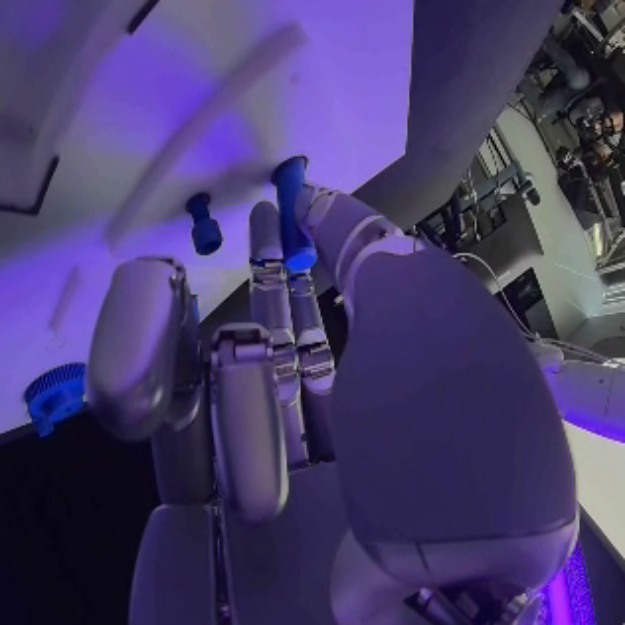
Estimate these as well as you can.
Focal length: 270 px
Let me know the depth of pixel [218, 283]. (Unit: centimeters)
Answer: approx. 22.6 cm
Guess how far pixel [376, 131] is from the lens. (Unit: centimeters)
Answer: approx. 15.9 cm
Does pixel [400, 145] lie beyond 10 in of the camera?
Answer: no
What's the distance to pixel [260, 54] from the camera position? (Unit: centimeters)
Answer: approx. 7.5 cm
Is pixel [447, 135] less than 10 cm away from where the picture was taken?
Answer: no
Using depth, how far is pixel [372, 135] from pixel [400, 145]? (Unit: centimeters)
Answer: approx. 4.7 cm
